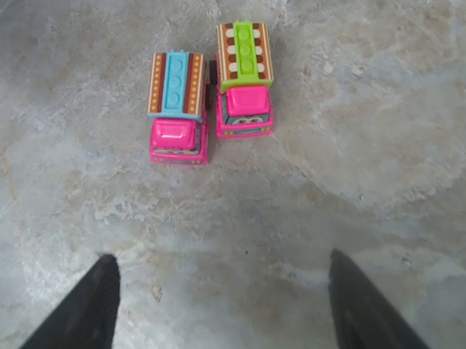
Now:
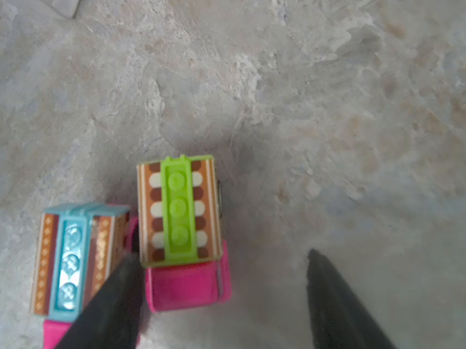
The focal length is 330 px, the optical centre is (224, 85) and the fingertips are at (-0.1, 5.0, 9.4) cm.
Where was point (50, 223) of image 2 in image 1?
[159, 58]
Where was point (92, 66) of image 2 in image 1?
out of view
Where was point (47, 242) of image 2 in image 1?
[158, 69]
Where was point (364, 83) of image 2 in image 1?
[363, 0]
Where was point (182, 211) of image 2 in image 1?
[248, 51]
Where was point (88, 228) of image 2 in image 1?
[186, 60]
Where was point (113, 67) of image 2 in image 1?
out of view
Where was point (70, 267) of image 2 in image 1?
[175, 83]
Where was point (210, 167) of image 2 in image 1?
[264, 28]
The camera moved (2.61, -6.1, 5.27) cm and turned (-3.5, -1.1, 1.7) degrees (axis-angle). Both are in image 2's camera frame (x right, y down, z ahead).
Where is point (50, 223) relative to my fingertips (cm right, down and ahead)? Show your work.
Same point in image 1: (159, 58)
Lens distortion: small
Corrected for the turn = (159, 58) rotated by (3.5, 1.1, -1.7) degrees = (164, 40)
Disparity in y = 40 - 223 = -183 px
Pixels from centre = 40 - 85 = -45 px
Depth = (focal length * move down - pixels from centre * move ahead) / disparity = (330 * (-6.1) - (-45) * 5.27) / (-183) = (-2013 - (-237.15)) / (-183) = -1775.85 / (-183) = 9.7 cm
Right of the camera ~ -5.1 cm
Down from the camera ~ 3.8 cm
From the fingertips = (right, down, depth) - fingertips = (-5.1, 3.8, 9.7) - (-0.1, 5.0, 9.4) = (-5.0, -1.2, 0.3) cm
If I closed now, would that point be between the fingertips? maybe
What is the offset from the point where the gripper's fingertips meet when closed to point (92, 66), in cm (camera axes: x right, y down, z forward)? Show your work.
Same point in image 1: out of view, so can't triangulate
Estimated depth ~ 14.8 cm
Right of the camera = (x - centre x) * depth / focal length = (92 - 224) * 14.8 / 330 = -5.9 cm
Down from the camera = (y - centre y) * depth / focal length = (66 - 85) * 14.8 / 330 = -0.9 cm
From the fingertips = (right, down, depth) - fingertips = (-5.9, -0.9, 14.8) - (-0.1, 5.0, 9.4) = (-5.8, -5.9, 5.4) cm
If I closed now, would that point be between the fingertips? no
